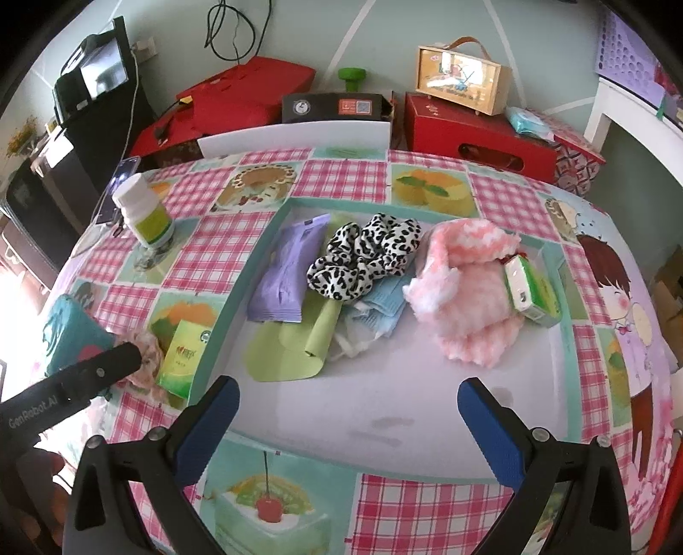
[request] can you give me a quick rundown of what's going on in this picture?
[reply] a gripper is reaching over a table with a busy patterned cover, where a shallow tray holds a few soft items and small packets. more things sit around the tray, including a white bottle with a green label, and there are red boxes and a small wooden case with a handle at the back.
[request] Depth estimate for the spot at (140, 259), please.
[reply] The spot at (140, 259) appears at a camera distance of 283 mm.
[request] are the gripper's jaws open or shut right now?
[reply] wide open
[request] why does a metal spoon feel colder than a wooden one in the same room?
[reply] metal conducts heat away from your hand faster than wood does.
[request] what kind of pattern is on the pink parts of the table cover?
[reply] pink and white checks
[request] please estimate depth for the fluffy pink cloth near (465, 290)
[reply] From the lens, the fluffy pink cloth near (465, 290) is about 178 mm away.
[request] Estimate the camera's range to the tray floor near (384, 410).
[reply] The camera sees the tray floor near (384, 410) at a depth of 173 mm.
[request] Is distance camera to the green pouch near (295, 346) smaller than 100 mm?
[reply] No
